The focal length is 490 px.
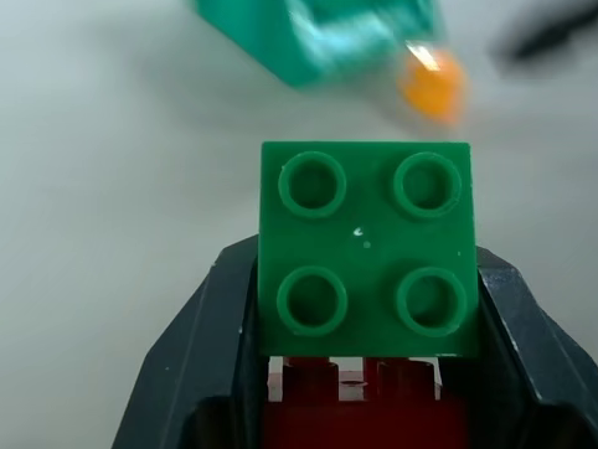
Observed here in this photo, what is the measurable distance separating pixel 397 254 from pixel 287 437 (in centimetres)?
3.1

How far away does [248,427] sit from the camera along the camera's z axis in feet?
0.207

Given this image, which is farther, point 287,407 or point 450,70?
point 450,70

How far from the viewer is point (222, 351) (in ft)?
0.206

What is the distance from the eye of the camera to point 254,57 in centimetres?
33.4

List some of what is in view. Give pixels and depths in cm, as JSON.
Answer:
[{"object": "green block", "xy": [366, 244], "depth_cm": 7.3}, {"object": "red brick", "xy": [359, 448], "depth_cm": 7.0}]

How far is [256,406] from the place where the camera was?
0.069 metres

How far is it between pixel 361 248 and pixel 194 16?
34.9 centimetres

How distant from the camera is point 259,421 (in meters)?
0.071

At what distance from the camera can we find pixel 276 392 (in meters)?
0.079

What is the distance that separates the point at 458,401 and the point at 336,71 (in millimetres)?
264

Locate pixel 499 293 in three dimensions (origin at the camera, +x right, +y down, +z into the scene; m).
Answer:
(0.030, 0.010, 0.072)

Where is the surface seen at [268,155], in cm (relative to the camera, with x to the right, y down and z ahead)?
(-0.5, -1.1, 7.6)

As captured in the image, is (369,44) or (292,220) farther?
(369,44)

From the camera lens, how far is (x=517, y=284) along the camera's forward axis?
0.073 metres

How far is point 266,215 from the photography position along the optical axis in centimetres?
7.5
